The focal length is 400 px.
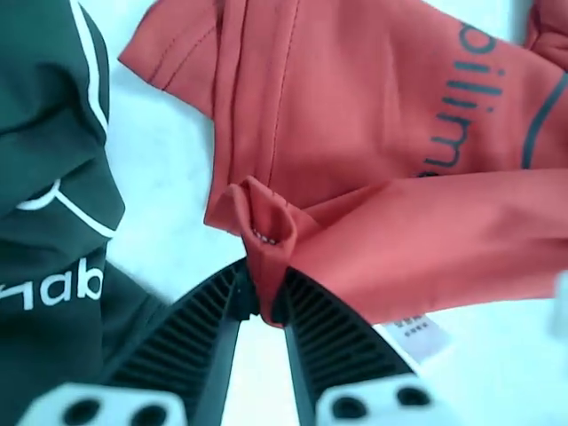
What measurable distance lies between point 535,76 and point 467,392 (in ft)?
0.483

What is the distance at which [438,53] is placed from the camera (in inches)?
6.54

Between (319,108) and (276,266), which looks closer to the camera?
(276,266)

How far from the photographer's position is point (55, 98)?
13.9 centimetres

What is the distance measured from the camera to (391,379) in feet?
0.261

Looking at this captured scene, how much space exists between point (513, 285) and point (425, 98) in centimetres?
8.6

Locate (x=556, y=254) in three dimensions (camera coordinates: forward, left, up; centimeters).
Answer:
(16.5, -11.2, -1.6)

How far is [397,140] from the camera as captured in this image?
0.172m

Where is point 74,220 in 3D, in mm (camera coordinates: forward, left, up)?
(158, 82, -2)

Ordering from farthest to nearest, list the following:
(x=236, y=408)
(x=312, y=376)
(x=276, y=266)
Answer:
(x=236, y=408)
(x=276, y=266)
(x=312, y=376)

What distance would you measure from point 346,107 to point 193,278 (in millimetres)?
105

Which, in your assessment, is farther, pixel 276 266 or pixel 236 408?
pixel 236 408

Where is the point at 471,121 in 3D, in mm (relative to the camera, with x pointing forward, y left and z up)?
(168, -79, 39)

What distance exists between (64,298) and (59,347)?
0.063 ft

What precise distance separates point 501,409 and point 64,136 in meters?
0.229

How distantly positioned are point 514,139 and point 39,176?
0.187m

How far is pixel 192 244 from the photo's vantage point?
0.189 m

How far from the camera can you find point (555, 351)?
19.1 cm

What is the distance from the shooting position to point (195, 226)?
0.615ft

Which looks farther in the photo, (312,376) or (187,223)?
(187,223)

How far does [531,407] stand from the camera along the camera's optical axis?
7.68 inches

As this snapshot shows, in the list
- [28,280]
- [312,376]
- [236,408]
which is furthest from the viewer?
[236,408]

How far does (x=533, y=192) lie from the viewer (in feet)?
0.513
